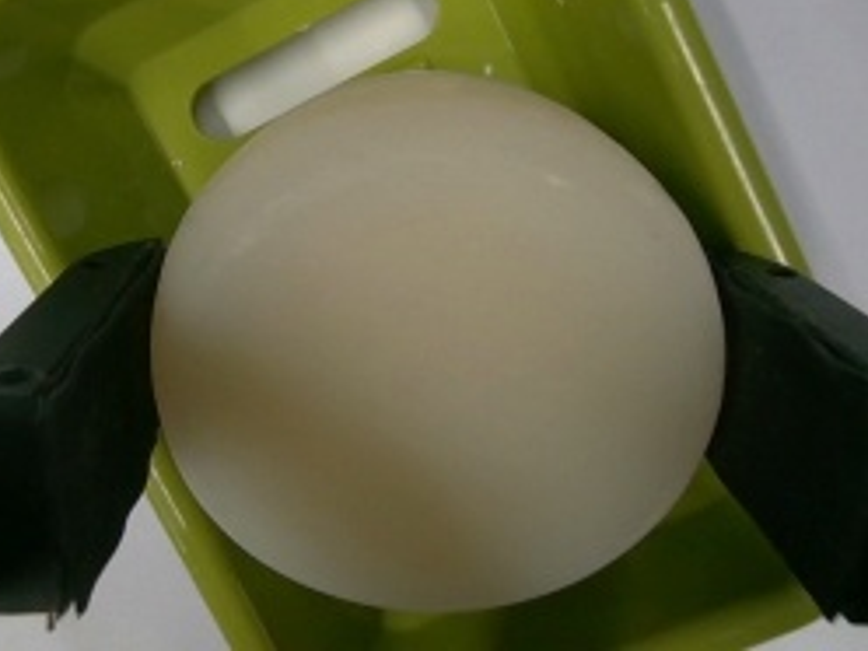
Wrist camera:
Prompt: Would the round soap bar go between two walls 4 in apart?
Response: Yes

